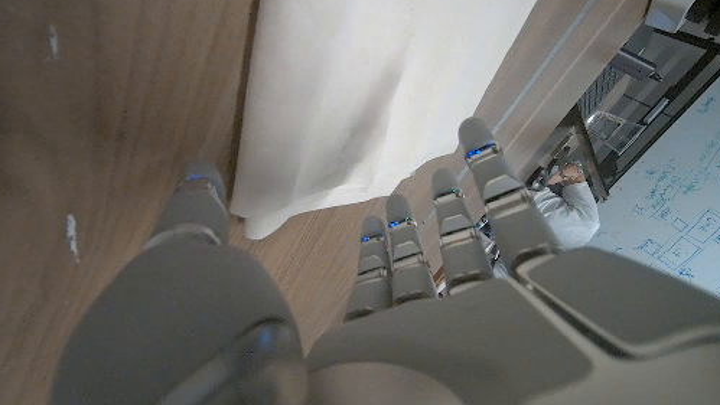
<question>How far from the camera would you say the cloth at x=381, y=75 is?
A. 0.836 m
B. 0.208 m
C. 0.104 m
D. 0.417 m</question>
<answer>B</answer>
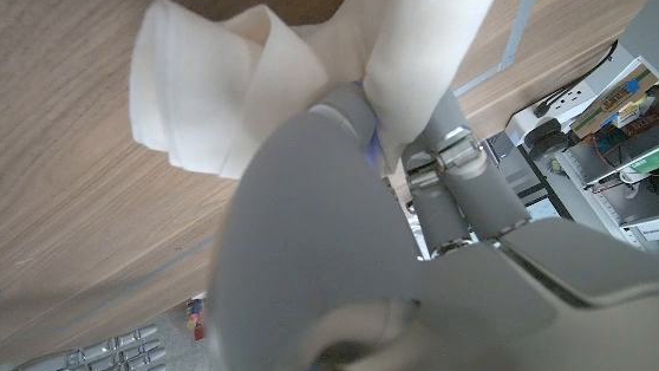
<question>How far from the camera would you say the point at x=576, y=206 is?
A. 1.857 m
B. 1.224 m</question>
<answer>A</answer>
